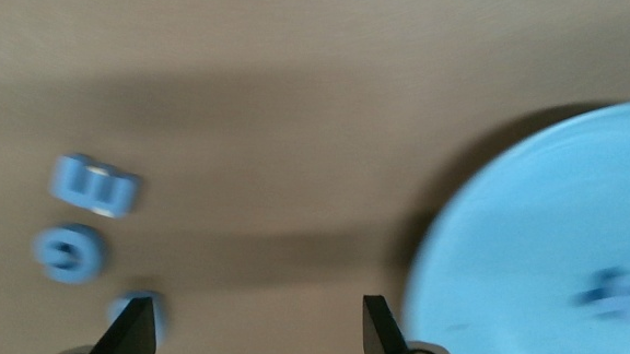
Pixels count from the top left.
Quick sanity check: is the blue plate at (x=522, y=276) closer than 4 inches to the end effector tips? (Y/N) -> N
